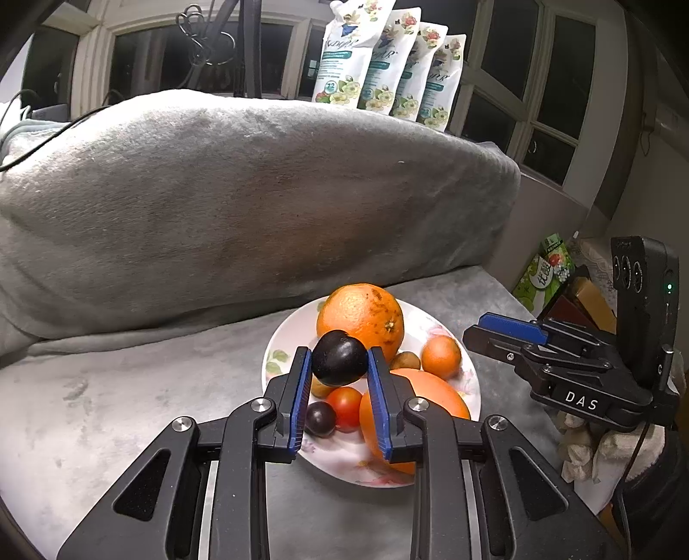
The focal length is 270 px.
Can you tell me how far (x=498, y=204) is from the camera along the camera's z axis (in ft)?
1.096

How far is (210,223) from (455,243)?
0.308 metres

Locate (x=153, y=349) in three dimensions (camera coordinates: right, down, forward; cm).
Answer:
(-17.1, 5.8, 19.5)

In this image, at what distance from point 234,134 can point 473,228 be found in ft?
1.077

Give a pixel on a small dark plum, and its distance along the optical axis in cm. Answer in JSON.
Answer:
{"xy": [320, 420], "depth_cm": 15.0}

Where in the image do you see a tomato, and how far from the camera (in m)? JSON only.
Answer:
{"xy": [346, 405], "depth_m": 0.170}

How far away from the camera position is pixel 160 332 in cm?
20.8

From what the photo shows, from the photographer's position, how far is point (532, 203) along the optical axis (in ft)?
1.368

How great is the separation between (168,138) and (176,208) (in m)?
0.048

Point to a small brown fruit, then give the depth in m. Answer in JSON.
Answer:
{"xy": [405, 360], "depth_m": 0.210}

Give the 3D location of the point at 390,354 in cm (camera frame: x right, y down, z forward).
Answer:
(4.0, 5.3, 20.0)

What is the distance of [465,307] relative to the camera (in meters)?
0.320

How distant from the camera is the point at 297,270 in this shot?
239 millimetres

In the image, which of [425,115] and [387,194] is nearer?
[387,194]

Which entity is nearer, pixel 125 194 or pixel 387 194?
pixel 125 194

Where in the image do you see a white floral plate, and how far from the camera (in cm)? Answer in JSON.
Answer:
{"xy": [275, 349], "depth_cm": 19.7}

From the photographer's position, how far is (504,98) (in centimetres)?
106.3

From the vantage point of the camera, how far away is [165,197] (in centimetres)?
13.7

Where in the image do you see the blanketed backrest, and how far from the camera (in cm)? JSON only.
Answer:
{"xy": [241, 202], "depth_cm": 16.8}

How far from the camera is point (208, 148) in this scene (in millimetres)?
136

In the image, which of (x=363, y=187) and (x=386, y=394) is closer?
(x=386, y=394)

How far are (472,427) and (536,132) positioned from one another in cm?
216.3
